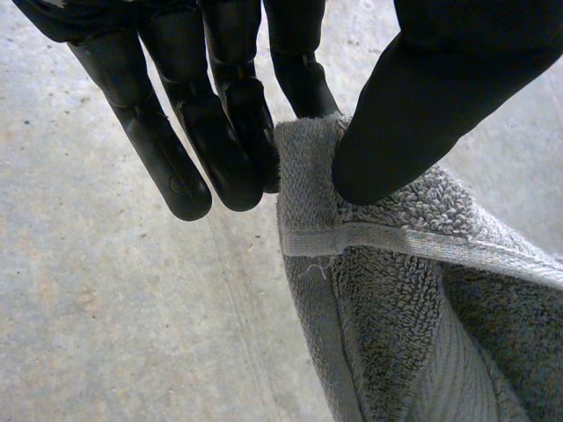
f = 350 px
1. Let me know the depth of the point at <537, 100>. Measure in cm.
The camera is 108.4 cm from the point at <537, 100>.
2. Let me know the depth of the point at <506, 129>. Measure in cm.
The camera is 101.4 cm from the point at <506, 129>.
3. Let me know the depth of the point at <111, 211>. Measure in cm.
The camera is 63.1 cm from the point at <111, 211>.
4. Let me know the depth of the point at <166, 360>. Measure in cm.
The camera is 61.2 cm from the point at <166, 360>.
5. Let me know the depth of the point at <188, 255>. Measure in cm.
The camera is 66.0 cm from the point at <188, 255>.
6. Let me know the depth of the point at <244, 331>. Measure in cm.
The camera is 66.5 cm from the point at <244, 331>.
